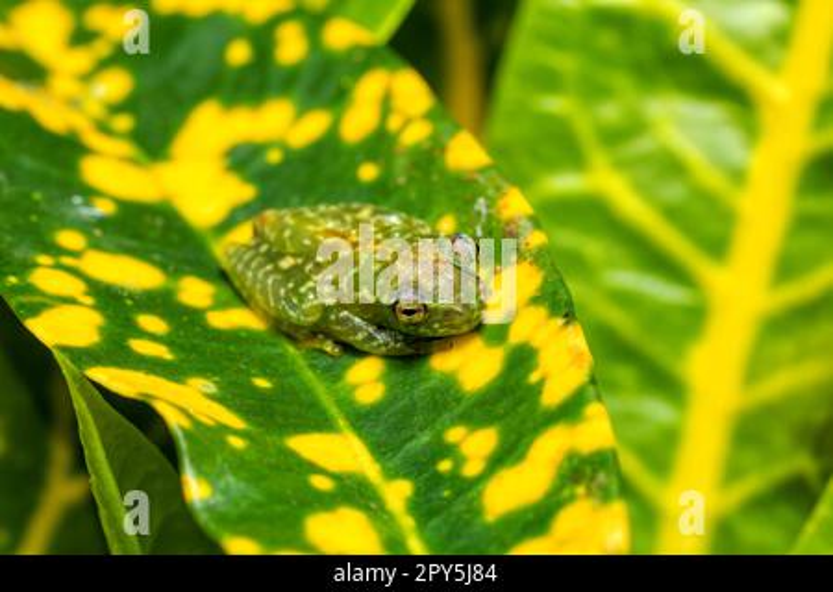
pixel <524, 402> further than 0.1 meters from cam Yes
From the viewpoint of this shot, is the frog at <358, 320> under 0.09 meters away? No
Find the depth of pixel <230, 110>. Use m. 0.234 meters
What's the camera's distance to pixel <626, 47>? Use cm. 24.4 centimeters
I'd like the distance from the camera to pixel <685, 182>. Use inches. 9.7 inches
